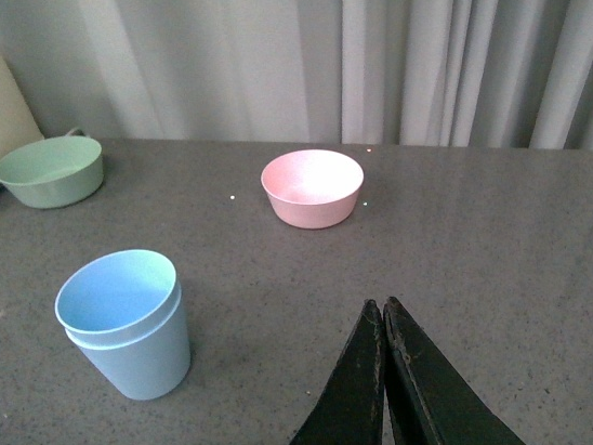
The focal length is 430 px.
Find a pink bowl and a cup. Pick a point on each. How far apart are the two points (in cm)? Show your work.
Pink bowl: at (310, 185), depth ≈ 57.1 cm
Cup: at (118, 308), depth ≈ 33.0 cm
Gap in the image plane ≈ 16.8 cm
Depth gap = 57.1 - 33.0 = 24.1 cm
Straight-line distance = √(gap in the image plane² + depth gap²) = √(16.8² + 24.1²) = 29.4 cm
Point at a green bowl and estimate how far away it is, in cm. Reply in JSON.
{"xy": [57, 185], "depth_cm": 53.0}
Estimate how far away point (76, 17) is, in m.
0.610
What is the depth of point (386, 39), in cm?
59.3
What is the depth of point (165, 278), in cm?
32.9
